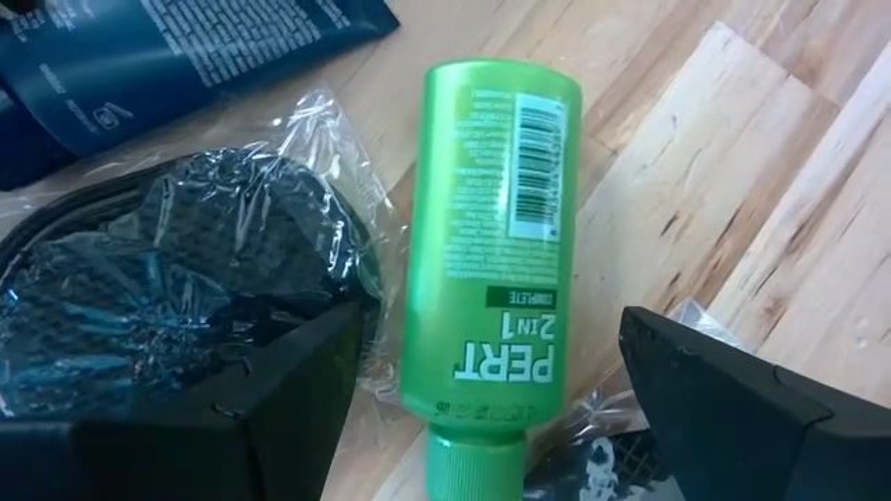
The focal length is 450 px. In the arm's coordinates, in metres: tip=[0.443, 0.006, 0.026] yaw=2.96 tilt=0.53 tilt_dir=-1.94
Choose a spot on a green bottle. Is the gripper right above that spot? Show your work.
Green bottle: pixel (493, 230)
Going straight down, the gripper lands at: (490, 333)
Error right in the picture ≈ -0.004 m
Error up in the picture ≈ 0.021 m
Picture right, in the arm's axes = (cos(yaw), sin(yaw)) = (cos(2.96), sin(2.96)) = (-0.984, 0.181)
Picture up, in the arm's axes = (-sin(yaw), cos(yaw)) = (-0.181, -0.984)
Move = error right * picture right + error up * picture up = -0.004 * (-0.984, 0.181) + 0.021 * (-0.181, -0.984) = (0.000, -0.021) m
Target = tip + move = (0.443, 0.006) + (0.000, -0.021) = (0.443, -0.015) m
Length of the move = sqrt(0.000^2 + (-0.021)^2) = 0.021 m
Lined up (within 0.02 m)? 0.021 >= 0.02, so no
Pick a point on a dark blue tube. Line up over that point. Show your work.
Dark blue tube: pixel (116, 64)
Going straight down, the gripper lands at: (490, 333)
Error right in the picture ≈ -0.083 m
Error up in the picture ≈ 0.056 m
Picture right, in the arm's axes = (cos(yaw), sin(yaw)) = (cos(2.96), sin(2.96)) = (-0.984, 0.181)
Picture up, in the arm's axes = (-sin(yaw), cos(yaw)) = (-0.181, -0.984)
Move = error right * picture right + error up * picture up = -0.083 * (-0.984, 0.181) + 0.056 * (-0.181, -0.984) = (0.072, -0.070) m
Target = tip + move = (0.443, 0.006) + (0.072, -0.070) = (0.515, -0.064) m
Length of the move = sqrt(0.072^2 + (-0.070)^2) = 0.100 m
Lined up before the move (within 0.02 m)? 0.100 >= 0.02, so no
